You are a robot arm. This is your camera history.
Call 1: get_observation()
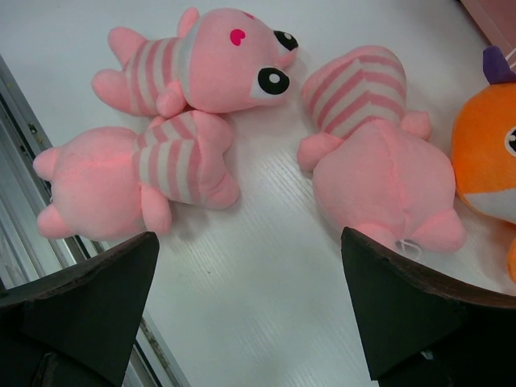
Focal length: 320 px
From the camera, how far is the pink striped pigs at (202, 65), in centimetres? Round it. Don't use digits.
Twenty-eight centimetres
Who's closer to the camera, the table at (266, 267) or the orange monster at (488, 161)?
The orange monster
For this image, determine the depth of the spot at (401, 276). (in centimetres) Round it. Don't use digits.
Nine centimetres
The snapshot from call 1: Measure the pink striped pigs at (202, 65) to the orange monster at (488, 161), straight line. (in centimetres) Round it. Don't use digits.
Twenty-four centimetres
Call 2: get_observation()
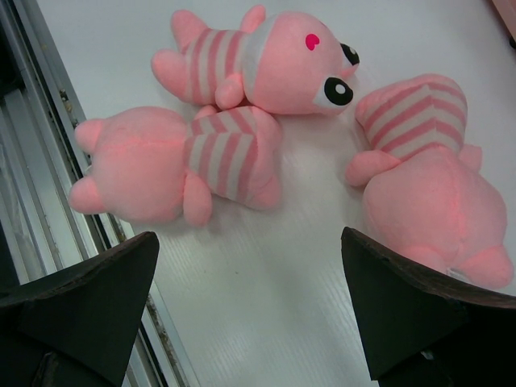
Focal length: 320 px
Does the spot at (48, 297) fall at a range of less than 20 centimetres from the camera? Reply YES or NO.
YES
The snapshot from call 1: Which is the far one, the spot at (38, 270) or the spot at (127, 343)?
The spot at (38, 270)
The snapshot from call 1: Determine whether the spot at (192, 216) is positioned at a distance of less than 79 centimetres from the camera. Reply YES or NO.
YES
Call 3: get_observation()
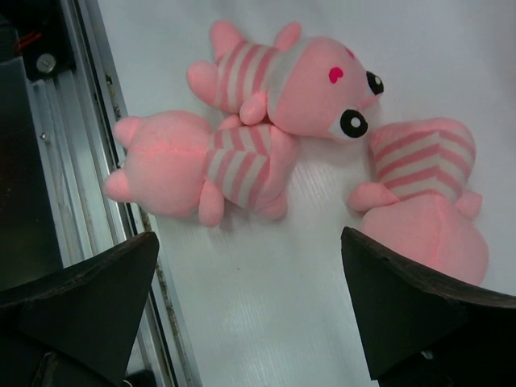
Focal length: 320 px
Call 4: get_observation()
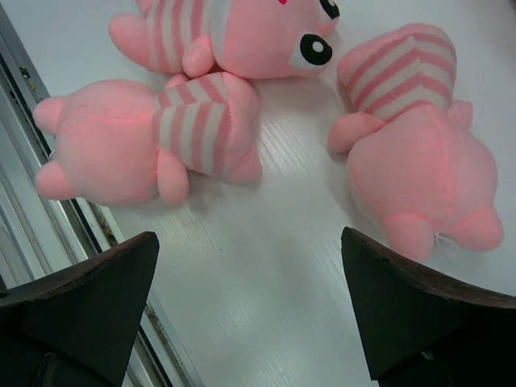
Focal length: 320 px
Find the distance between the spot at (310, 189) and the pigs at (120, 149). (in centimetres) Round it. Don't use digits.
Seventeen centimetres
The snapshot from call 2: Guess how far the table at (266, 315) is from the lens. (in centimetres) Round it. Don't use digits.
Thirty centimetres
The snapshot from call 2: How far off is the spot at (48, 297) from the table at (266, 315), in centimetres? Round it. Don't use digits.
Twenty-five centimetres
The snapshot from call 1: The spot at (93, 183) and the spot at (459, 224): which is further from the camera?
The spot at (93, 183)
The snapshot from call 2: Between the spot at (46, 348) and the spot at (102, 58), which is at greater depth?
The spot at (102, 58)
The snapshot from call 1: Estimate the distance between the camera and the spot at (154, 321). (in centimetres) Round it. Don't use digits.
Thirty-three centimetres
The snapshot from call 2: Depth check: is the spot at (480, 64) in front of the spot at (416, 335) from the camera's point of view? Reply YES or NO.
NO
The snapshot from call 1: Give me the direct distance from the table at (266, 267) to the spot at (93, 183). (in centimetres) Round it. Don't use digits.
Eighteen centimetres
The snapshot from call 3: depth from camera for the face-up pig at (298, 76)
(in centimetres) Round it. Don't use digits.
Thirty centimetres
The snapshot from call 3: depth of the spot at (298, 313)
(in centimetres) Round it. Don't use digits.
Thirty-four centimetres
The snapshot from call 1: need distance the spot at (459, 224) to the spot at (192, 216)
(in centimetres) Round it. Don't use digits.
Twenty-five centimetres
